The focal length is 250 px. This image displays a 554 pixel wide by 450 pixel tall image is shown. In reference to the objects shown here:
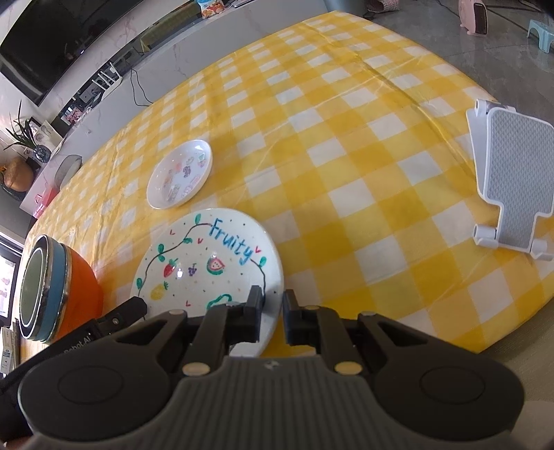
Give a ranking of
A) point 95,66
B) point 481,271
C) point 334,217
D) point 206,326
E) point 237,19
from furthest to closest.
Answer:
point 95,66 → point 237,19 → point 334,217 → point 481,271 → point 206,326

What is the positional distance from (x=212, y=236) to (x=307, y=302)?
0.086m

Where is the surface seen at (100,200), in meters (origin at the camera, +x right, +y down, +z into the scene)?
(-0.301, -0.058, 0.382)

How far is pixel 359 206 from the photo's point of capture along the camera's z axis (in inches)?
7.55

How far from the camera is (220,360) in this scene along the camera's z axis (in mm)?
61

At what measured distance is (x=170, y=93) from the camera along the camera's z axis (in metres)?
0.461

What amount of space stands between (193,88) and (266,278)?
1.389 feet

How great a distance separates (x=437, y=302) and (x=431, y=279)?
1.6 centimetres

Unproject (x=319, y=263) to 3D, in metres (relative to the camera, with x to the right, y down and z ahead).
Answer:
(0.034, 0.022, 0.186)

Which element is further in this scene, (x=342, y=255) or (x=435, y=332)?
(x=342, y=255)

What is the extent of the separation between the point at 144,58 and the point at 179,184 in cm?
171.6

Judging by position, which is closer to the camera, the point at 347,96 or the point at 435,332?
the point at 435,332

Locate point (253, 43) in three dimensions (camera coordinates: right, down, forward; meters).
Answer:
(-0.039, -0.384, 0.422)

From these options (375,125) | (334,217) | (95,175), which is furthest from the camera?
(95,175)

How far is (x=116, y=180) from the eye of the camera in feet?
1.259

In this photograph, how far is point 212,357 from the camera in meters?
0.061

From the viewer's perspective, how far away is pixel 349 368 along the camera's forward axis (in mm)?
56

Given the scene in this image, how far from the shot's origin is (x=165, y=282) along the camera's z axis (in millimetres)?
200

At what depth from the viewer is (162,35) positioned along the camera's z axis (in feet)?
4.214

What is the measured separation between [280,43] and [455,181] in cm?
39.1

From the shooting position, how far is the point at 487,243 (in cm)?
13.1

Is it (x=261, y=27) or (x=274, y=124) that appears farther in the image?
(x=261, y=27)

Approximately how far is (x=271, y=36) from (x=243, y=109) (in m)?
0.250
